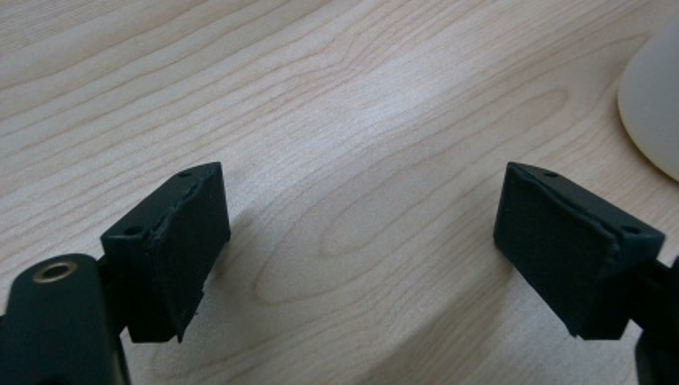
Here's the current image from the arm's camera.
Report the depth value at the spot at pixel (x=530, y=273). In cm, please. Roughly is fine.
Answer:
8 centimetres or so.
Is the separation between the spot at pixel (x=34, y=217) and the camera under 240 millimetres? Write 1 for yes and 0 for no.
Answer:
1
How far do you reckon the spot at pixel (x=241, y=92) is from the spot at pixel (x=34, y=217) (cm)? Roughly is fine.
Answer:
approx 7 centimetres
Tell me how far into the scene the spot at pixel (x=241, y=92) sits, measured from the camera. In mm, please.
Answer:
Somewhere near 122 millimetres.
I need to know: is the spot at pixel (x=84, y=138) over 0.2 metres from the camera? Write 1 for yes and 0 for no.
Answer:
0
